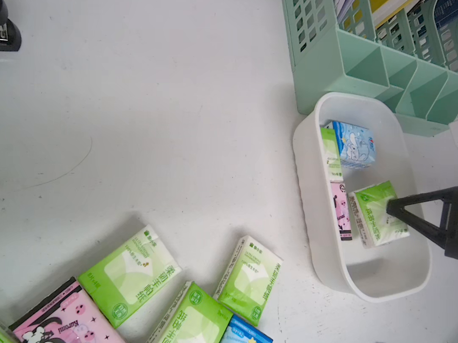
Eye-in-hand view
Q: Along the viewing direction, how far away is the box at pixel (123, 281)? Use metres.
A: I'd estimate 0.250m.
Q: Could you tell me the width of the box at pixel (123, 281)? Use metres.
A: It's about 0.050m across.
